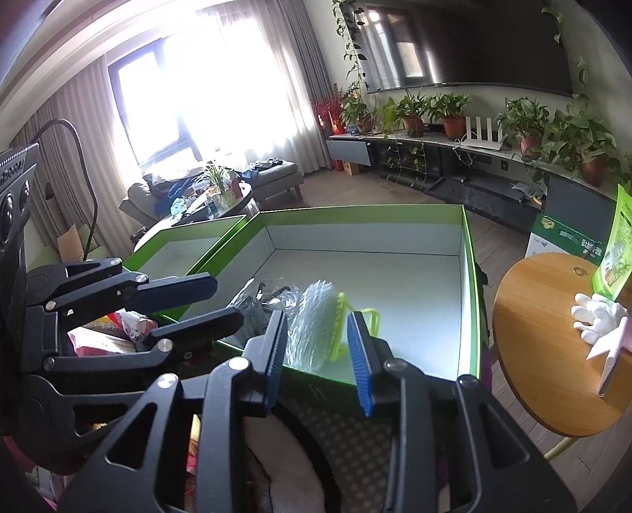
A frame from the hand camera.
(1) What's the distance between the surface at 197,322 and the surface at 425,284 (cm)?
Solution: 21.6 cm.
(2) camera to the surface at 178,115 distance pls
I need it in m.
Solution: 1.872 m.
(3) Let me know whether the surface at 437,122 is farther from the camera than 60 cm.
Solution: Yes.
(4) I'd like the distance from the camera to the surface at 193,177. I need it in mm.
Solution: 1507 mm.
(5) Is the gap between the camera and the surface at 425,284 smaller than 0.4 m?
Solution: Yes.
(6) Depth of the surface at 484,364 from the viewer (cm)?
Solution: 14.4 cm.
